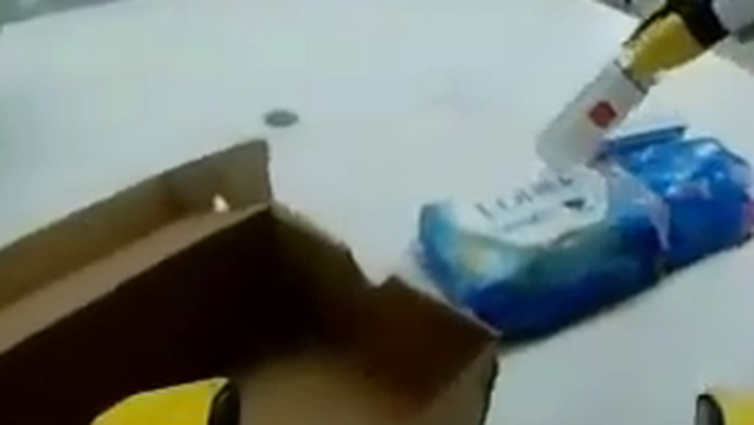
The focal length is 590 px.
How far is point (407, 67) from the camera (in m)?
0.726
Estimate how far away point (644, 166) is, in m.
0.445
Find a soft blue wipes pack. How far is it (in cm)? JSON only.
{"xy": [542, 255], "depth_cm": 34.4}
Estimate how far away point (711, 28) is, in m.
0.308
